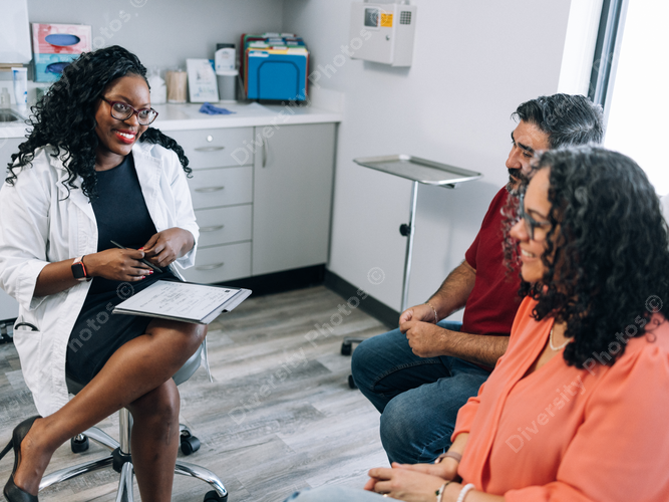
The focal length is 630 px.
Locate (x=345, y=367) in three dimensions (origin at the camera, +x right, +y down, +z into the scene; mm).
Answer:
(47, 494, 2654)

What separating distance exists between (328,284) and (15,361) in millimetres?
1587

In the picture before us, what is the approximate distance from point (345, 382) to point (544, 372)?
161 cm

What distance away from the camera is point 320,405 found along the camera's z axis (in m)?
2.37

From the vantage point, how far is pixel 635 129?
206 centimetres

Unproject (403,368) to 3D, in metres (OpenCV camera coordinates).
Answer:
(0.19, 0.32, 1.71)

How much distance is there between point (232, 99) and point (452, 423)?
7.83ft

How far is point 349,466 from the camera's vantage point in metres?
2.03

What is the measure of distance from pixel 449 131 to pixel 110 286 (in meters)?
1.49

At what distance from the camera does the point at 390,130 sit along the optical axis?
9.38 ft

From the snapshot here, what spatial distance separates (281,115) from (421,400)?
1.87 metres

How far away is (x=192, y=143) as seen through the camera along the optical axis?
281cm

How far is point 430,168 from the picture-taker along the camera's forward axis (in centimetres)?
248

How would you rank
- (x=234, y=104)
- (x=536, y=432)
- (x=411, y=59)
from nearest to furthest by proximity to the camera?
(x=536, y=432) < (x=411, y=59) < (x=234, y=104)

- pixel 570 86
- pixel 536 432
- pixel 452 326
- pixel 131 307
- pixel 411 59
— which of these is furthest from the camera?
pixel 411 59

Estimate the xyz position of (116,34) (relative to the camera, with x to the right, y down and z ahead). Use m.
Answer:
(-1.04, -1.03, 3.02)

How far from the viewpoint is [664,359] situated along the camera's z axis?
843mm

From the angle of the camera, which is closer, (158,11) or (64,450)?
(64,450)

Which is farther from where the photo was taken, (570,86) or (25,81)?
(25,81)

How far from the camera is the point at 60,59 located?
2.87 metres

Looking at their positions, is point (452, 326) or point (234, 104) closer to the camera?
point (452, 326)

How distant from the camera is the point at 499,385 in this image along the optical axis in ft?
3.66

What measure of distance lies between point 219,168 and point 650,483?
2396mm
